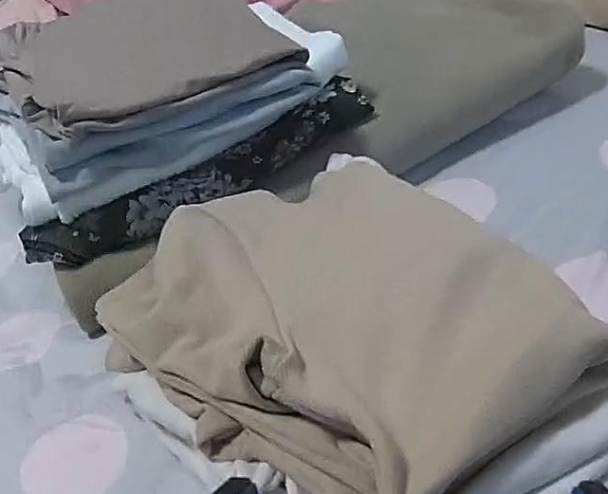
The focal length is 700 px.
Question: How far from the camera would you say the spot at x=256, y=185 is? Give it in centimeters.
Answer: Its depth is about 53.6 centimetres.

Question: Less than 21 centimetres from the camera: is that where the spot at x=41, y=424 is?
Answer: no

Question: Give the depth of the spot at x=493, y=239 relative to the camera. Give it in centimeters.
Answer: The camera is 38.1 centimetres from the spot at x=493, y=239.

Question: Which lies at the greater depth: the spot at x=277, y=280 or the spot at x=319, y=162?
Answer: The farther one is the spot at x=319, y=162.

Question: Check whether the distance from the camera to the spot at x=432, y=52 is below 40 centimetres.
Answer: no

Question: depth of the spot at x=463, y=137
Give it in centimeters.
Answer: Estimated at 60.1 centimetres.

